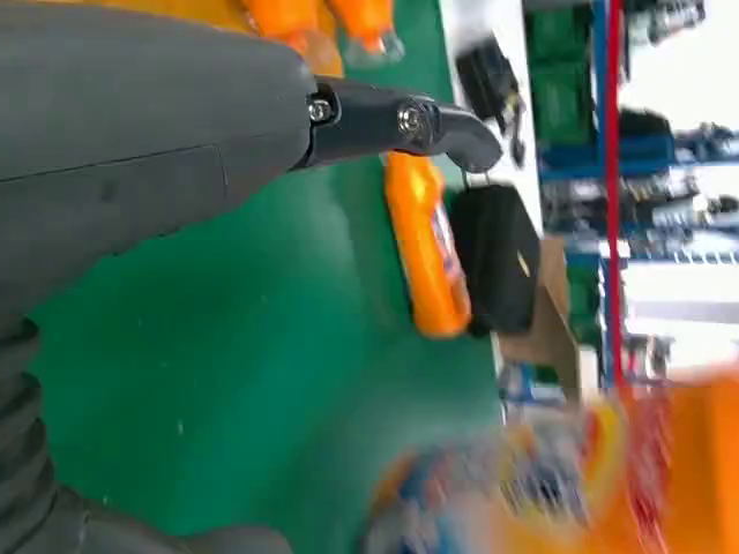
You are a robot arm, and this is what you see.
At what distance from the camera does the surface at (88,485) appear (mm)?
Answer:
approximately 309 mm
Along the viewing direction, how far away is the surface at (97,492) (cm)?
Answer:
approximately 31.4 cm
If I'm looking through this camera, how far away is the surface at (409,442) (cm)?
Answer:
approximately 69.0 cm
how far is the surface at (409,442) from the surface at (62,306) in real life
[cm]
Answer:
approximately 50.5 cm
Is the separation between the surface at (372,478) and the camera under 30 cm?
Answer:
no
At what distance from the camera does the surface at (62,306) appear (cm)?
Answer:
approximately 30.2 cm
